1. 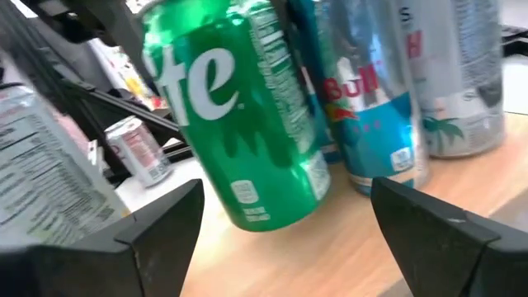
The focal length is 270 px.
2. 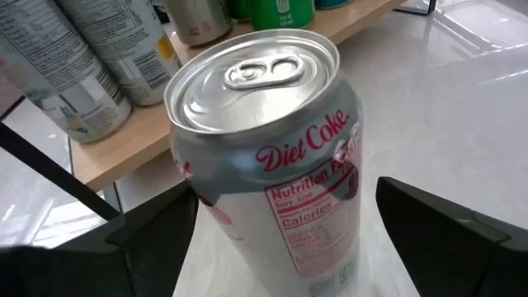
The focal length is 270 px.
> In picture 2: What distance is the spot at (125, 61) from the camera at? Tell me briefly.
Roughly 0.206 m from the viewpoint.
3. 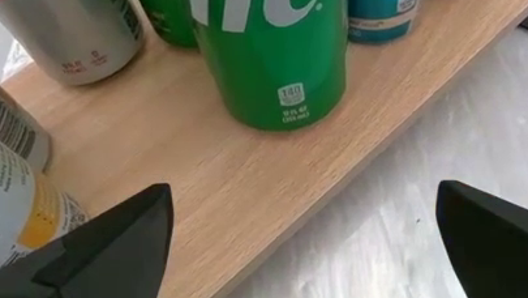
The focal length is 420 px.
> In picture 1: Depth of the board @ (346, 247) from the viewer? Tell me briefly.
0.152 m from the camera.
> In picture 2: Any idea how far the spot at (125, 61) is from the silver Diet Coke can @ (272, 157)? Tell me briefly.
The distance is about 0.182 m.
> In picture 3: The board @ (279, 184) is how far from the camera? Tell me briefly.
Looks like 0.193 m.
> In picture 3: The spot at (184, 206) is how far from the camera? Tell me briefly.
It's about 0.196 m away.
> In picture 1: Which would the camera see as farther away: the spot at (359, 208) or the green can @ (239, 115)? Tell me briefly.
The spot at (359, 208) is the farther one.
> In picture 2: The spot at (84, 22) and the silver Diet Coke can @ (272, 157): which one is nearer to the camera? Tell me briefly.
That would be the silver Diet Coke can @ (272, 157).
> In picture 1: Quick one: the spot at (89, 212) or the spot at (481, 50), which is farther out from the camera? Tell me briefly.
The spot at (89, 212), it's more distant.
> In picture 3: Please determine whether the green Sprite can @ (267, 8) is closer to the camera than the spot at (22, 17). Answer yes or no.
Yes.
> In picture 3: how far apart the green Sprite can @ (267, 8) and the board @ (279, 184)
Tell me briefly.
They're about 0.085 m apart.
